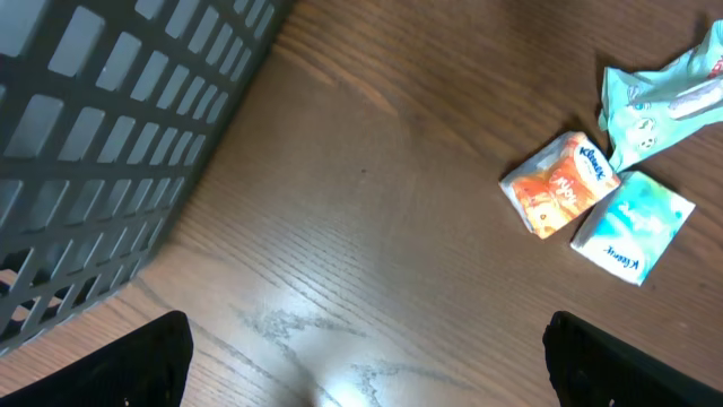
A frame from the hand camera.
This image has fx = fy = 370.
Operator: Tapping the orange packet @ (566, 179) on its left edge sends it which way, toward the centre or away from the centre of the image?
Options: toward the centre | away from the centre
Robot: away from the centre
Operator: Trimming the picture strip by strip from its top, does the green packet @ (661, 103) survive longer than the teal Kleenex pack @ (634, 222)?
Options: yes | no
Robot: no
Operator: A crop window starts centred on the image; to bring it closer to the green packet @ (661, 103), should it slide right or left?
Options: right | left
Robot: right
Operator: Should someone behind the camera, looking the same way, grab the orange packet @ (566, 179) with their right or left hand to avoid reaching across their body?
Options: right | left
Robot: right
